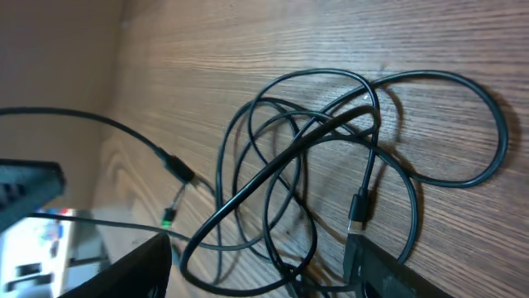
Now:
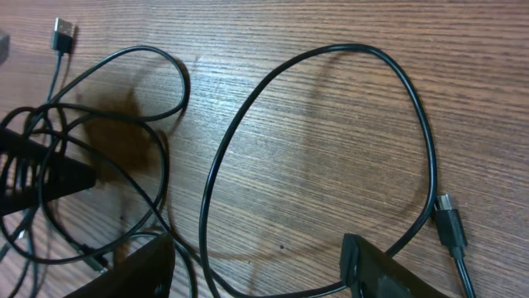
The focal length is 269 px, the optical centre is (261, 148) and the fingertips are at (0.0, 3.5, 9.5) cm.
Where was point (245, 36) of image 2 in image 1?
[462, 34]
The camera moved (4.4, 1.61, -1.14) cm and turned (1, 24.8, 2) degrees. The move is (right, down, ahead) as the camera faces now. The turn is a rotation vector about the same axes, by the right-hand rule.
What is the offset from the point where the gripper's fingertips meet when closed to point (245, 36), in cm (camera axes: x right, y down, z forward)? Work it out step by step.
Match in image 1: (462, 34)
Lens distortion: small
Corrected for the turn = (462, 34) rotated by (-1, -24.8, -2) degrees = (314, 55)
Shift in x = 314 - 245 = 69 px
Pixels from centre = 314 - 261 = 53 px
Depth = (focal length * move right - pixels from centre * move ahead) / shift = (269 * 4.4 - 53 * (-1.14)) / 69 = (1183.6 - (-60.42)) / 69 = 1244.02 / 69 = 18.0 cm
Right of the camera = (x - centre x) * depth / focal length = (245 - 261) * 18.0 / 269 = -1.1 cm
Down from the camera = (y - centre y) * depth / focal length = (36 - 148) * 18.0 / 269 = -7.5 cm
Offset = (right, down, depth) - fingertips = (-1.1, -7.5, 18.0) - (0.0, 3.5, 9.5) = (-1.1, -11.0, 8.5) cm
Between the fingers? no
